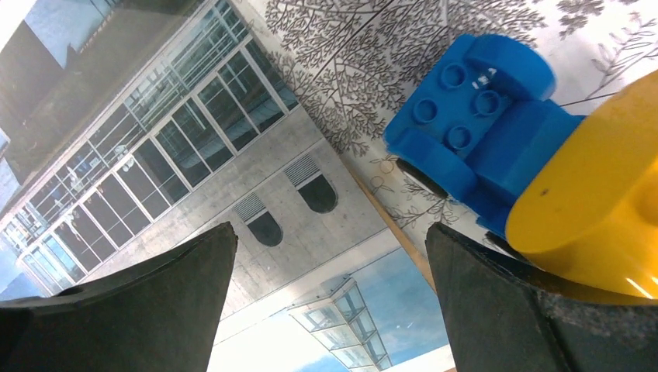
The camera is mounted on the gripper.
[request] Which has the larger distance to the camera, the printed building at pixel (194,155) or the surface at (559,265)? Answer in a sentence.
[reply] For the printed building at pixel (194,155) versus the surface at (559,265), the deeper object is the printed building at pixel (194,155).
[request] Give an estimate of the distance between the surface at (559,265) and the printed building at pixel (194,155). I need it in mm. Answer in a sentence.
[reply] The vector from the surface at (559,265) to the printed building at pixel (194,155) has a length of 164 millimeters.
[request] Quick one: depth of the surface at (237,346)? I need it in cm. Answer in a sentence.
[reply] From the lens, the surface at (237,346) is about 20.8 centimeters away.
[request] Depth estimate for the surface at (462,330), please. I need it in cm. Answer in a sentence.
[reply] The distance between the lens and the surface at (462,330) is 10.9 centimeters.
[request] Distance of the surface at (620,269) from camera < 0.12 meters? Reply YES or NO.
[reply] YES.
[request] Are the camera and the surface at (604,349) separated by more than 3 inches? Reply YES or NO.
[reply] NO.
